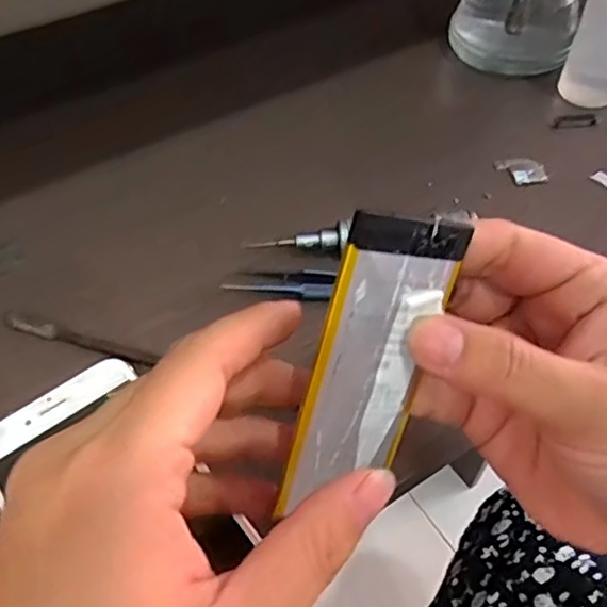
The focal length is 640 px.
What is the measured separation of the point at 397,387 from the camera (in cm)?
18.8

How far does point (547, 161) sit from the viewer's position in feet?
1.14

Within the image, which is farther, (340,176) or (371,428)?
(340,176)

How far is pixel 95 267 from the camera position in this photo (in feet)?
1.01

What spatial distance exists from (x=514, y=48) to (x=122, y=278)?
11.47 inches

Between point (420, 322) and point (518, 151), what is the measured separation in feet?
0.72

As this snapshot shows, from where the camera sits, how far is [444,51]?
0.43 metres

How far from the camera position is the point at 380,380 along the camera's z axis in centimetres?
18.4

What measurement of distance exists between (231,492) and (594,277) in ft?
0.41

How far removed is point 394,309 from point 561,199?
20.4 cm

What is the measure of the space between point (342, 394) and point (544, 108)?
0.949 feet

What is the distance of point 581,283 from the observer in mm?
183

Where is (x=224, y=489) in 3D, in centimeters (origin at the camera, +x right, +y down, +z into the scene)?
(-2.4, 5.6, 19.2)

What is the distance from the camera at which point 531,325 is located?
0.644ft

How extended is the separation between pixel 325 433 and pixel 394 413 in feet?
0.07

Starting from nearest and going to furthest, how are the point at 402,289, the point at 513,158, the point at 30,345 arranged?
the point at 402,289, the point at 30,345, the point at 513,158

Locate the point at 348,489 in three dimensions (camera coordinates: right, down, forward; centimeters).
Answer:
(1.1, 4.6, 15.7)

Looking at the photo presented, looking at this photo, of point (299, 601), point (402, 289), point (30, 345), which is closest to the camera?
point (299, 601)

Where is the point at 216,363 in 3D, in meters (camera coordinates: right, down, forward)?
(-0.021, 0.014, 0.153)

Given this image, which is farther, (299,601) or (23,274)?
(23,274)

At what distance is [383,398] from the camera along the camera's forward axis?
7.40 inches

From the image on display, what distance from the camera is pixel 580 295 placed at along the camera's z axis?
0.18 meters
